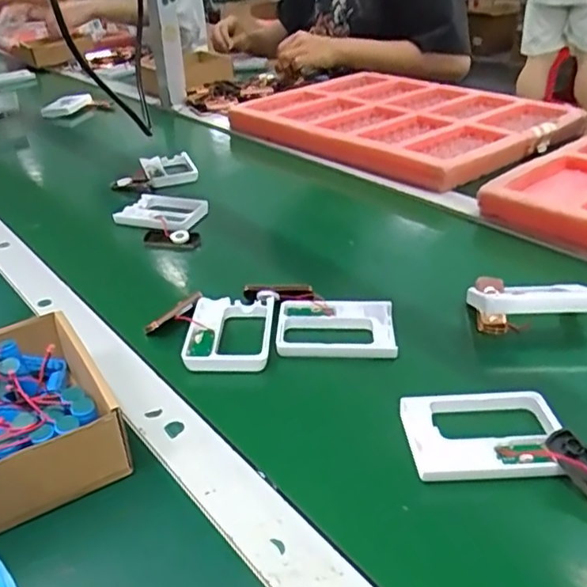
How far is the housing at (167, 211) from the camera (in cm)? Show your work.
Edge pixels: (122, 208), (204, 217)
Real span: about 9.8 cm
Apparent span = sqrt((204 - 122)^2 + (217 - 208)^2) = 82 px
Focal length: about 610 px
Depth = focal length * real span / apparent span = 610 * 9.8 / 82 = 72.9 cm
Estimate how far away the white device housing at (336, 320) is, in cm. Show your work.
Edge pixels: (277, 328), (394, 330)
Real span: about 9.8 cm
Apparent span = sqrt((394 - 277)^2 + (330 - 328)^2) = 117 px
Depth = focal length * real span / apparent span = 610 * 9.8 / 117 = 51.1 cm
